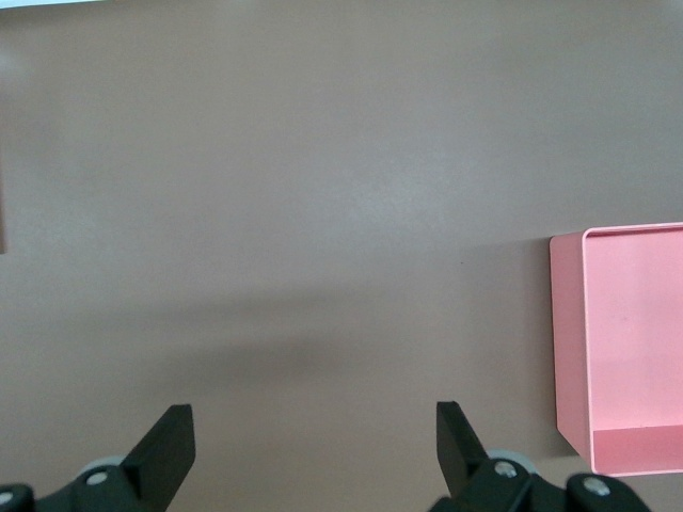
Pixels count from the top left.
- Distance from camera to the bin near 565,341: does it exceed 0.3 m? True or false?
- True.
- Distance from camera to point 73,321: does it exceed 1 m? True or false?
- False.
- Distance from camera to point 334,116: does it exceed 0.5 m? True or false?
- True.
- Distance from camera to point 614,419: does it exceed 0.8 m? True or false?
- False.
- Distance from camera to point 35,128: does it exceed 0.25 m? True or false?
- True.
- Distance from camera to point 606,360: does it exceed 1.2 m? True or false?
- False.
